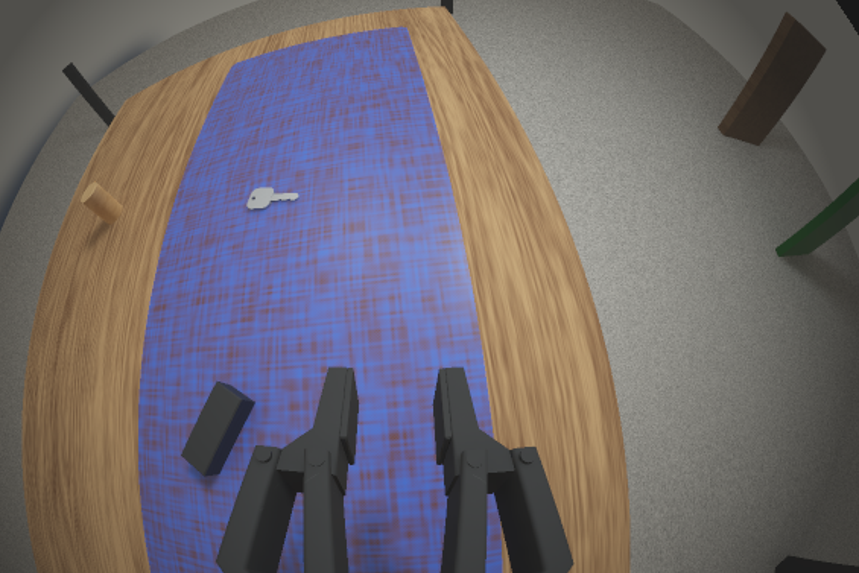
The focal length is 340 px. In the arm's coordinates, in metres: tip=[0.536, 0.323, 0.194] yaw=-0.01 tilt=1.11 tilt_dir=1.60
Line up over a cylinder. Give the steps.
Cylinder: at (101, 202)
Where the gripper would land if lowered vertically: (409, 406)
Offset right in the image ≈ -0.345 m
Offset up in the image ≈ 0.198 m
Image right, in the arm's axes = (cos(yaw), sin(yaw)) = (cos(-0.01), sin(-0.01)) = (1.000, -0.010)
Image up, in the arm's axes = (-sin(yaw), cos(yaw)) = (0.010, 1.000)
Move = offset right × image right + offset up × image up = -0.345 × (1.000, -0.010) + 0.198 × (0.010, 1.000) = (-0.343, 0.201) m
Target = tip + move = (0.536, 0.323) + (-0.343, 0.201) = (0.193, 0.524) m
Distance to move = √((-0.343)² + 0.201²) = 0.398 m
Already lined up (within 0.02 m)? 0.398 ≥ 0.02, so no
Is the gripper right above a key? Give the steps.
Key: at (268, 198)
Where the gripper would land if lowered vertically: (409, 406)
Offset right in the image ≈ -0.120 m
Offset up in the image ≈ 0.171 m
Image right, in the arm's axes = (cos(yaw), sin(yaw)) = (cos(-0.01), sin(-0.01)) = (1.000, -0.010)
Image up, in the arm's axes = (-sin(yaw), cos(yaw)) = (0.010, 1.000)
Move = offset right × image right + offset up × image up = -0.120 × (1.000, -0.010) + 0.171 × (0.010, 1.000) = (-0.118, 0.172) m
Target = tip + move = (0.536, 0.323) + (-0.118, 0.172) = (0.418, 0.495) m
Distance to move = √((-0.118)² + 0.172²) = 0.209 m
Lined up (within 0.02 m)? 0.209 ≥ 0.02, so no
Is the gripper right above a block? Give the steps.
Block: at (218, 429)
Where the gripper would land if lowered vertically: (409, 406)
Offset right in the image ≈ -0.122 m
Offset up in the image ≈ -0.021 m
Image right, in the arm's axes = (cos(yaw), sin(yaw)) = (cos(-0.01), sin(-0.01)) = (1.000, -0.010)
Image up, in the arm's axes = (-sin(yaw), cos(yaw)) = (0.010, 1.000)
Move = offset right × image right + offset up × image up = -0.122 × (1.000, -0.010) + (-0.021) × (0.010, 1.000) = (-0.122, -0.020) m
Target = tip + move = (0.536, 0.323) + (-0.122, -0.020) = (0.414, 0.303) m
Distance to move = √((-0.122)² + (-0.020)²) = 0.124 m
Lined up (within 0.02 m)? 0.124 ≥ 0.02, so no
